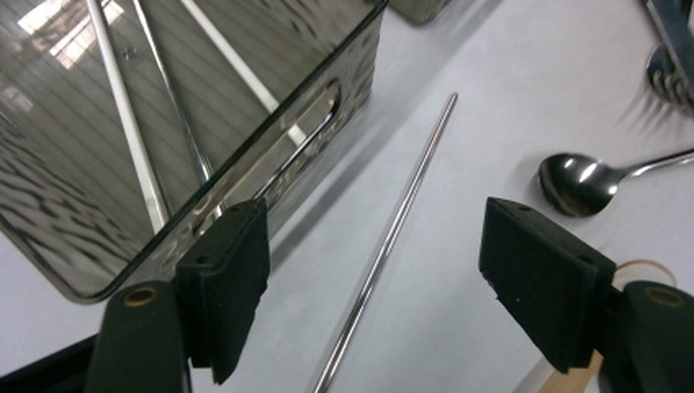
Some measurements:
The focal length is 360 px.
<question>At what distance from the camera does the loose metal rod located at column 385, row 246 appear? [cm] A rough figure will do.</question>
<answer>19</answer>
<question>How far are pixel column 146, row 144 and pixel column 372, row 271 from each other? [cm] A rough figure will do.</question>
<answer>14</answer>
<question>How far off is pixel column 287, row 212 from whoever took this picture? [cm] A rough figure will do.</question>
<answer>19</answer>
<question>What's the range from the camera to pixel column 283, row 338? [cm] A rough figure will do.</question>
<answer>18</answer>
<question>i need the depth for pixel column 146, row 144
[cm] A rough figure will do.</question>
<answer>20</answer>
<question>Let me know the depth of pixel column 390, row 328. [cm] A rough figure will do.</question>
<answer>18</answer>
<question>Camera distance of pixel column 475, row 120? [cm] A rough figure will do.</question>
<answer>20</answer>
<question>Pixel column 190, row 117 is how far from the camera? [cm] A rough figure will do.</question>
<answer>20</answer>
